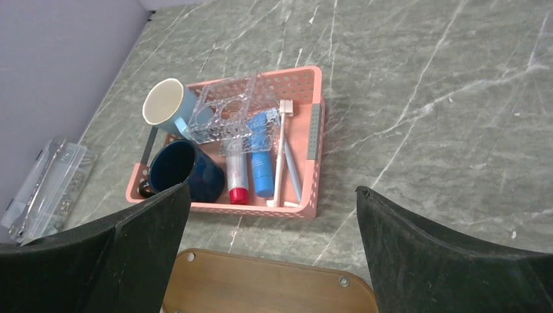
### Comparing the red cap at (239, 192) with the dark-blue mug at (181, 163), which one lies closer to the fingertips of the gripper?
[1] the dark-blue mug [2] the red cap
[2]

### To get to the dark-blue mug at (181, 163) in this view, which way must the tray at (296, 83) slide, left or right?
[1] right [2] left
[2]

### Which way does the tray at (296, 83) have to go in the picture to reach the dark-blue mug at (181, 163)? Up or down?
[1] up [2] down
[2]

